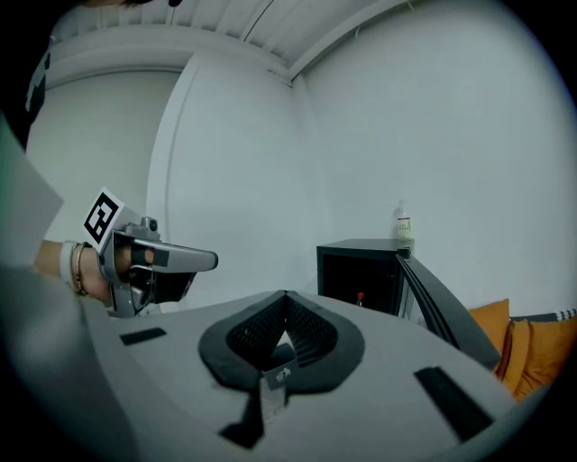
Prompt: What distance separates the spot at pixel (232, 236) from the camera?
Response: 28.1 in

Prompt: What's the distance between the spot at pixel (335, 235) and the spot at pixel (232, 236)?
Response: 27.5 in

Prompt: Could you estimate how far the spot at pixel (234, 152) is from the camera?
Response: 29.3 in

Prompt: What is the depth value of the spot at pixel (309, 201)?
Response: 41.4 in

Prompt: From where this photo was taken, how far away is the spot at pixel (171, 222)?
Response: 21.2 in

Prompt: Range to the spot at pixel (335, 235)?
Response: 37.9 in

